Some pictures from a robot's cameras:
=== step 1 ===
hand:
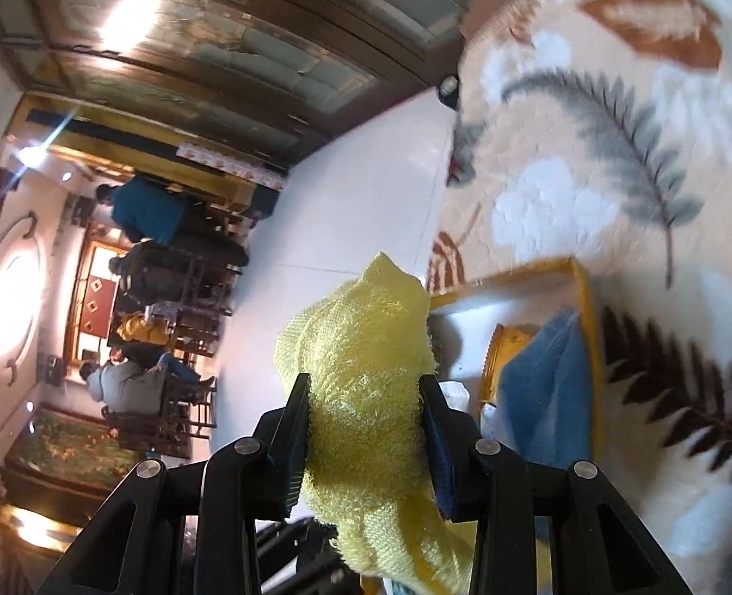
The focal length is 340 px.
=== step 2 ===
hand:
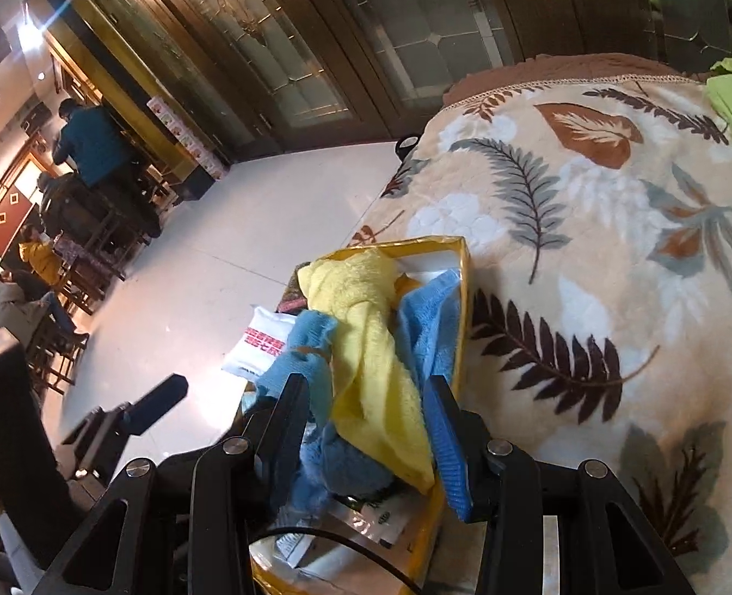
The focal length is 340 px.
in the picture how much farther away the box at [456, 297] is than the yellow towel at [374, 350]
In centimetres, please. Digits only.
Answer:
4
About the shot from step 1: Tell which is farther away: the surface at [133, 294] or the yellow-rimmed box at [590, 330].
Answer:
surface at [133, 294]
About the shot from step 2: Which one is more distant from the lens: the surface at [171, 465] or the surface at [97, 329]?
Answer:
surface at [97, 329]
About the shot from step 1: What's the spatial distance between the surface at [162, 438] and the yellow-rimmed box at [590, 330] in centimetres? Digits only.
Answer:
394
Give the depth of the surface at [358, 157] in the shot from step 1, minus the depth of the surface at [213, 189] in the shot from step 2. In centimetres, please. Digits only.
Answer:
-78
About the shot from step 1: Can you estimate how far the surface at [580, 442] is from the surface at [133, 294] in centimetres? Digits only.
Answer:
313
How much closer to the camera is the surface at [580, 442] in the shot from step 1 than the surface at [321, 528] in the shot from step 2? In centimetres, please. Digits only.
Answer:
7
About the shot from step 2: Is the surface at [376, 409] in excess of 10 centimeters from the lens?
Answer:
yep
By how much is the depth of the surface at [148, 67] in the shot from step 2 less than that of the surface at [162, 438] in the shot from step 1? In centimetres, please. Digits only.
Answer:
128
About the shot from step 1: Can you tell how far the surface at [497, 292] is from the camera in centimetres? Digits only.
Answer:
21
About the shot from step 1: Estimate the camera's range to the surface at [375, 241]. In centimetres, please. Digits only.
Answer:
119
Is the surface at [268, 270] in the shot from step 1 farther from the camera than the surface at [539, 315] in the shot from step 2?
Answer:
yep
